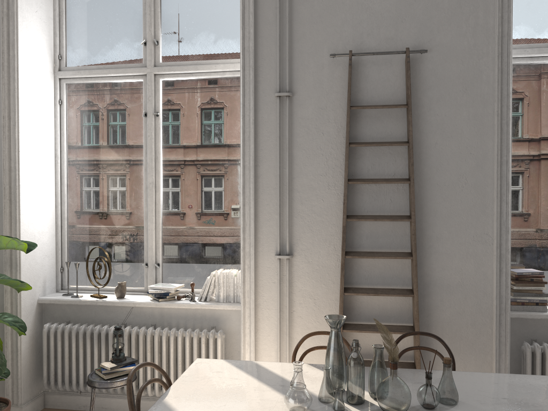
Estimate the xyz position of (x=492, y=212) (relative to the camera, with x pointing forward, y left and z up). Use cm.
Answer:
(322, -148, -2)

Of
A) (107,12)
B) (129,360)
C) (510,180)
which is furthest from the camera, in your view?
(107,12)

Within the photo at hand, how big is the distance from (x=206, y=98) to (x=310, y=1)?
1186 mm

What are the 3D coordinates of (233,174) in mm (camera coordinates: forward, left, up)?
(4009, 341, 299)

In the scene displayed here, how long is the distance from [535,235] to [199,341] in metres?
2.74

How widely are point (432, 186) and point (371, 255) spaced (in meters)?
0.64

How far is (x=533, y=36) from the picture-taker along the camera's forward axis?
364 cm

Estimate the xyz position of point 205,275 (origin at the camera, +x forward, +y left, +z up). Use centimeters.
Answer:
(406, 58, -57)

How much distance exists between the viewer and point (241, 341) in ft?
11.5

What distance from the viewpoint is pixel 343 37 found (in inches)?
132

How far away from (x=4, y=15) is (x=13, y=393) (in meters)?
2.98

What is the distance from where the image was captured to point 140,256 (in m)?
4.15

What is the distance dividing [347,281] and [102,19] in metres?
3.07

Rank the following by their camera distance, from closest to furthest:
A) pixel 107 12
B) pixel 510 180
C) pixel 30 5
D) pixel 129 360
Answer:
pixel 510 180, pixel 129 360, pixel 30 5, pixel 107 12

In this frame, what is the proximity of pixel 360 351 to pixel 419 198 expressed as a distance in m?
1.16

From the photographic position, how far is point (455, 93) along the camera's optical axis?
10.6ft

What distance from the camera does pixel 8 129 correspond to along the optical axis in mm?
3733

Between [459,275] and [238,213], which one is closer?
[459,275]

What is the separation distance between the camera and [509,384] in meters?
2.52

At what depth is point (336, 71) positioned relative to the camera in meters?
3.36

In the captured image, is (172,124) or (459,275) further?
(172,124)

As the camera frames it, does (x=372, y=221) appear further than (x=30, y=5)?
No

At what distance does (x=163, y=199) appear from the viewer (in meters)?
4.10
